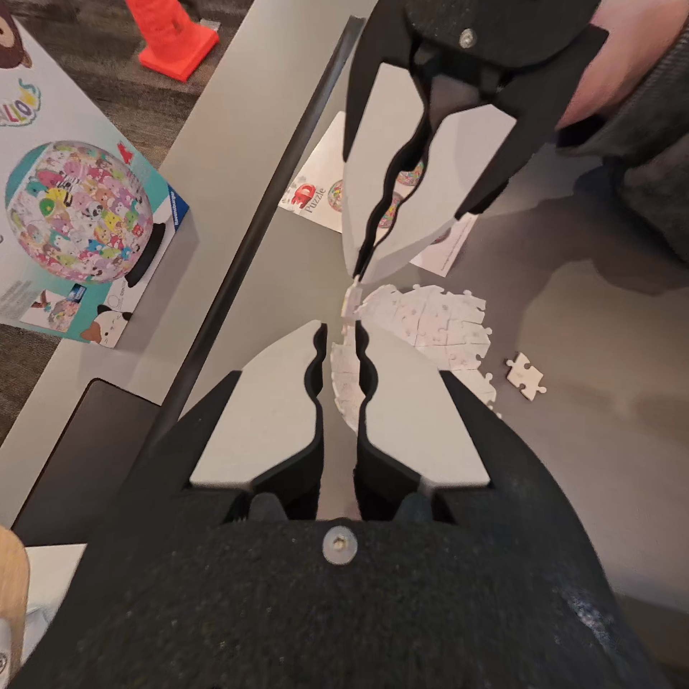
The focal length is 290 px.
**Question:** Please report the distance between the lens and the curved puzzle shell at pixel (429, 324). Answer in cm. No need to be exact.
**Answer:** 24

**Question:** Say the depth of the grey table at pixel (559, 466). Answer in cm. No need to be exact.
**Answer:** 24

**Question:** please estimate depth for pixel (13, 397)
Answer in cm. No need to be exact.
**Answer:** 112

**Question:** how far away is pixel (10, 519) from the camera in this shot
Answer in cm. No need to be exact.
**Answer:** 29

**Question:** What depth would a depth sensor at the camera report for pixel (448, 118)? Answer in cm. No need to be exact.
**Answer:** 12

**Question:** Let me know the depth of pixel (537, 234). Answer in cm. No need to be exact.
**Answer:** 29

